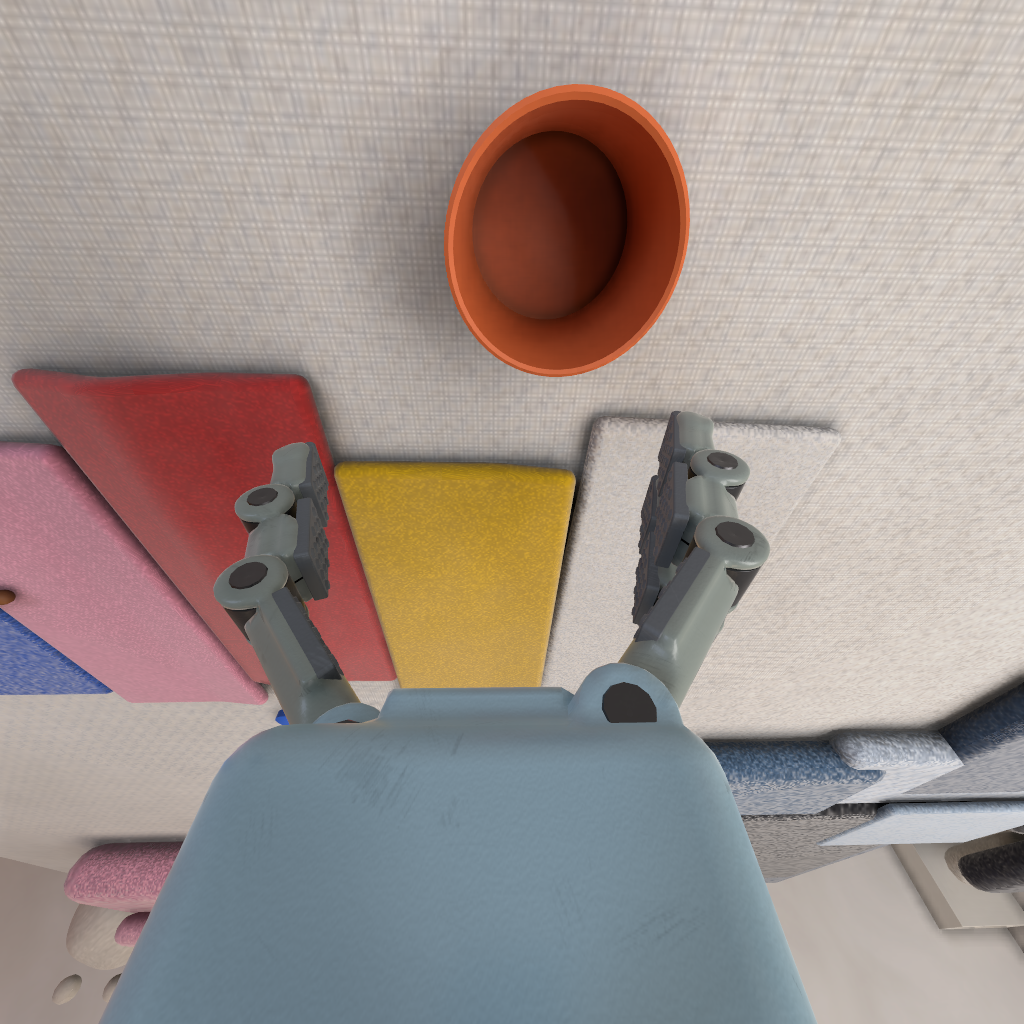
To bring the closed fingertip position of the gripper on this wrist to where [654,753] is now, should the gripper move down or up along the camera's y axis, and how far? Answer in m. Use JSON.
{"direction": "down", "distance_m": 0.048}

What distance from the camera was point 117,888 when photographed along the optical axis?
0.755 metres

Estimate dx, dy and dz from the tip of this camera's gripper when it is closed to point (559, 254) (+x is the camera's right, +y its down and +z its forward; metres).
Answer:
(0.027, -0.087, 0.018)

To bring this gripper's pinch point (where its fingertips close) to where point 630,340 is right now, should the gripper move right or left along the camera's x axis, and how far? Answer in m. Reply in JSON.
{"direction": "right", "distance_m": 0.048}

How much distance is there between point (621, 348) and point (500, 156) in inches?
3.23

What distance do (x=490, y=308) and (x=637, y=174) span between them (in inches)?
2.49

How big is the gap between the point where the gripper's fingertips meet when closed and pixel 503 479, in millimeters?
85

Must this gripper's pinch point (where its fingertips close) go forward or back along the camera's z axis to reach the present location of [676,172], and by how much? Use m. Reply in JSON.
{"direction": "back", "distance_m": 0.038}

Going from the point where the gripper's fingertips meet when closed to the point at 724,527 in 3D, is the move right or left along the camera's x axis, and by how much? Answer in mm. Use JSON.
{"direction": "right", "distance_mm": 54}

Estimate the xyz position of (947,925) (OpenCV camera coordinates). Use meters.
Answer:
(1.401, 1.330, 1.287)

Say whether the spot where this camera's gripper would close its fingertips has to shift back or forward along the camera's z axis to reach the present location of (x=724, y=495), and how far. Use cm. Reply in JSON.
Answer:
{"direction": "back", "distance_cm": 4.4}

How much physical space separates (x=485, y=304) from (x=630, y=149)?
0.064 metres

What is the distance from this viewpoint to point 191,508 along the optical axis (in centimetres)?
23.0

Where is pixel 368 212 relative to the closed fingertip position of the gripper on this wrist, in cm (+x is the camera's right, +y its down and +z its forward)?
(-4.9, -10.2, 1.5)

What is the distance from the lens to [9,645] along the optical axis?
12.93 inches

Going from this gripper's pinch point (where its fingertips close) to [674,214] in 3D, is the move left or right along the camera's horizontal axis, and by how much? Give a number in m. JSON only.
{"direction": "right", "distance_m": 0.055}

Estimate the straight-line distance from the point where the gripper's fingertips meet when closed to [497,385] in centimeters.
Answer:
7.9

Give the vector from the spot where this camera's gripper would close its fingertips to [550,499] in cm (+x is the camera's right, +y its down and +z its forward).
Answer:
(3.0, 1.0, 9.0)

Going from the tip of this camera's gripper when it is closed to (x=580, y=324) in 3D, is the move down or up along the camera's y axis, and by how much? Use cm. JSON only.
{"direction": "up", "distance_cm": 6.0}

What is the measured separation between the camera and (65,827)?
2.440 feet
